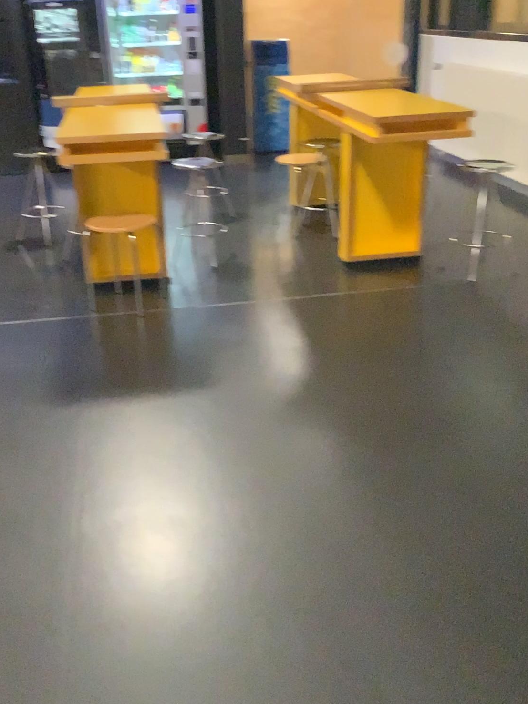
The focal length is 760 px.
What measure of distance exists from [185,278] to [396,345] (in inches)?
57.4

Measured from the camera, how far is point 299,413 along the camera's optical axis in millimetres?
2880

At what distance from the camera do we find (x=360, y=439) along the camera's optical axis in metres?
2.71

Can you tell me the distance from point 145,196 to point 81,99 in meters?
0.68

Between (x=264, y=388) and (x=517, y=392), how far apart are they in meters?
0.99

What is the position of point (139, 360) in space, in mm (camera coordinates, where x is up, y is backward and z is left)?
(-37, -3365, 557)

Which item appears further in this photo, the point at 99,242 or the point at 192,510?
the point at 99,242

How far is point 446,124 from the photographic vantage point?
12.3ft

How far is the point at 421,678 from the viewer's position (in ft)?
5.73

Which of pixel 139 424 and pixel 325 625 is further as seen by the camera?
pixel 139 424

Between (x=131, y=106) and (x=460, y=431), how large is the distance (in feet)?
8.34

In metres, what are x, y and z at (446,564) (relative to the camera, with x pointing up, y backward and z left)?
(-0.58, -2.10, -0.50)

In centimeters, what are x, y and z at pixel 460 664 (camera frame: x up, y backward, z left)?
(-72, -178, -46)

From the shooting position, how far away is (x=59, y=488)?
2.47m

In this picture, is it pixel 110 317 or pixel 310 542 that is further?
pixel 110 317

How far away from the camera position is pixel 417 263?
4.46 meters

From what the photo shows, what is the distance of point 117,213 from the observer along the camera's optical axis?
4133 millimetres

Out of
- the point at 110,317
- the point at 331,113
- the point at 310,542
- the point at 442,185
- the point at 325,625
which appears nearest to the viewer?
the point at 325,625

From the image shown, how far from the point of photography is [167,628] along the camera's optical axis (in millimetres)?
1896

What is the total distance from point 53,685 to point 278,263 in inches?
125

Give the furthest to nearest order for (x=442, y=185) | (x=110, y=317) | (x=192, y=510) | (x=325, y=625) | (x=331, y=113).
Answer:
(x=442, y=185)
(x=331, y=113)
(x=110, y=317)
(x=192, y=510)
(x=325, y=625)

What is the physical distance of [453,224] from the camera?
4641 mm

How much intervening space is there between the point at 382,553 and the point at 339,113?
2708 millimetres
